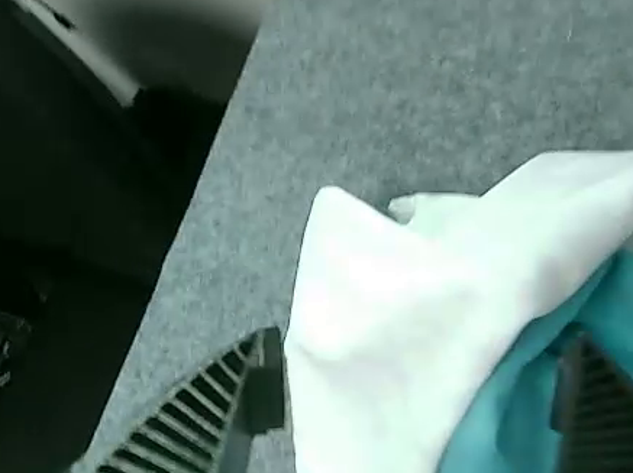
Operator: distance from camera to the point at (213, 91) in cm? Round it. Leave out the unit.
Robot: 93
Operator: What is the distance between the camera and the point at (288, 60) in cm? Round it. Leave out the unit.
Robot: 43
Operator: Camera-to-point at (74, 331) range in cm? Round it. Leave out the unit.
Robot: 97
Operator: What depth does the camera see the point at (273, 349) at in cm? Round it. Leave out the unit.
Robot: 12
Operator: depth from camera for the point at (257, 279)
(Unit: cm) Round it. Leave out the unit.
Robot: 39
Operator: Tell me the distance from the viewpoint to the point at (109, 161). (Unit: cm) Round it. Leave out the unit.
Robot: 61
